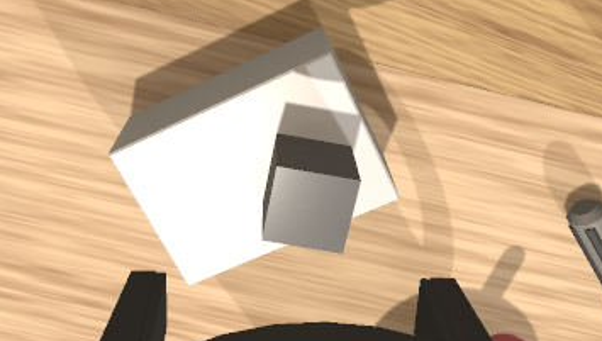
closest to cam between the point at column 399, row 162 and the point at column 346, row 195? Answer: point at column 346, row 195
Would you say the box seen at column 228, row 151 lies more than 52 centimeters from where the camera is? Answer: No.
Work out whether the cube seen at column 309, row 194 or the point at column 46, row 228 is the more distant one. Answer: point at column 46, row 228
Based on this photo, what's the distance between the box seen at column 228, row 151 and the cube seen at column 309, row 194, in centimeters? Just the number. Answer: 4
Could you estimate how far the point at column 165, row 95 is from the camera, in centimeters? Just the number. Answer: 26
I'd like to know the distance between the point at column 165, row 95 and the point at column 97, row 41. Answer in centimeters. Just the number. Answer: 3
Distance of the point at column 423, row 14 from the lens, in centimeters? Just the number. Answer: 25
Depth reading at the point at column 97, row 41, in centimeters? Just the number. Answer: 25
